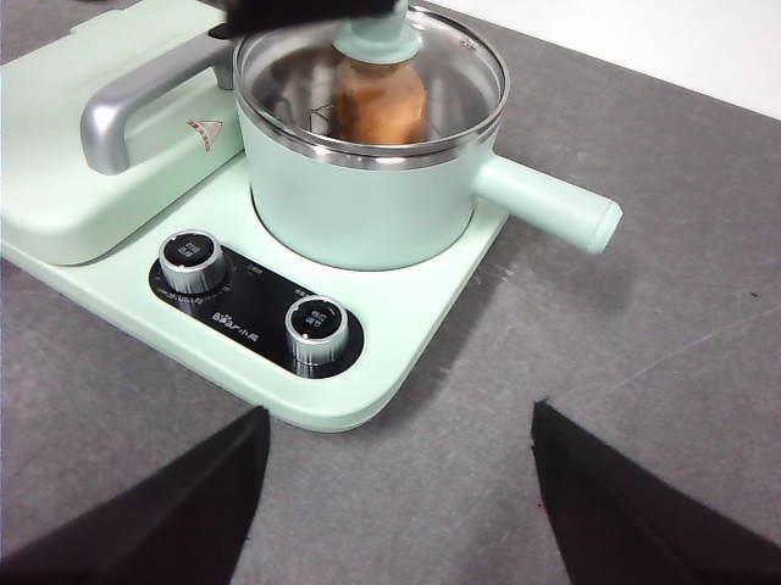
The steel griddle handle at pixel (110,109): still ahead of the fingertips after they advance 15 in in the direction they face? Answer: No.
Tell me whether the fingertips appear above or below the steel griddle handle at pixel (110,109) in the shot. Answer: Below.
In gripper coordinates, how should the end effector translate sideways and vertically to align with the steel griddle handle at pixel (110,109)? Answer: 16.0 cm left, then 5.5 cm up.
